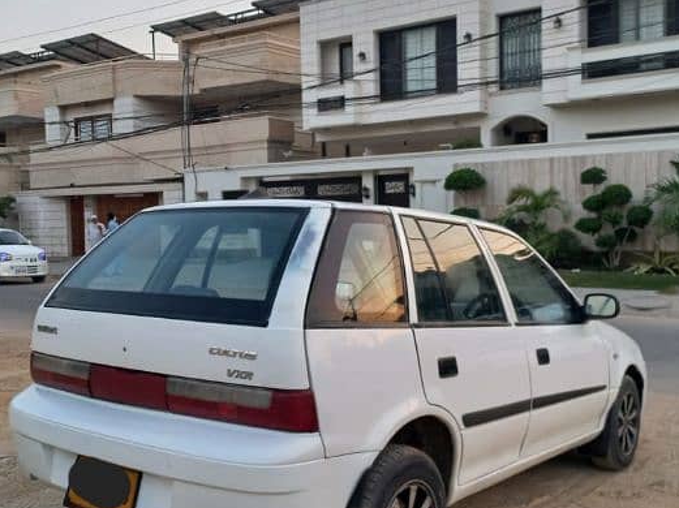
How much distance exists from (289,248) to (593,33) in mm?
21993

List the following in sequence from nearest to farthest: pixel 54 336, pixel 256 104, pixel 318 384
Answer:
pixel 318 384
pixel 54 336
pixel 256 104

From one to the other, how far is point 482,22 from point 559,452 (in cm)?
2151

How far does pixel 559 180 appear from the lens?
1984 cm

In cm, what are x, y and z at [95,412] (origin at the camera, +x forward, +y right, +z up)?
(333, -103, -67)

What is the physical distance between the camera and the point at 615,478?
4.89 m

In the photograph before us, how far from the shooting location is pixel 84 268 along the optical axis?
3.83 meters

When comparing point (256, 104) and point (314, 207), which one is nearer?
point (314, 207)

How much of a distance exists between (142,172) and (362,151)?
357 inches

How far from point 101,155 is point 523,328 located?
3052cm

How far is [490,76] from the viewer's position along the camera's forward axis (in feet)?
79.6

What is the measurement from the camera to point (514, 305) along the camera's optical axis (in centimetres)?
410

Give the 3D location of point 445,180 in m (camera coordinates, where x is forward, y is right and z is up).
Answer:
(21.63, 2.92, 2.04)

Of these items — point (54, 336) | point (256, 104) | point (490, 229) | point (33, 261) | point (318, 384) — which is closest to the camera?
point (318, 384)

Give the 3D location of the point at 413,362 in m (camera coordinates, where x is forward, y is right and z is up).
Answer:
(3.30, 0.31, -0.46)

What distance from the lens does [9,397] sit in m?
7.22

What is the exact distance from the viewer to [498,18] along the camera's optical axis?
24430 millimetres

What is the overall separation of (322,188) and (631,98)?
31.0 ft

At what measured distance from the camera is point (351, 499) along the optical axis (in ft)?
9.81

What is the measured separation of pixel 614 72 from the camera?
860 inches

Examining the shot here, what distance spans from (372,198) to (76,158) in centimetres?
1554

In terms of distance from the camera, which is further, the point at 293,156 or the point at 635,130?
the point at 293,156

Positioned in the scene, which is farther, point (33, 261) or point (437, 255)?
point (33, 261)
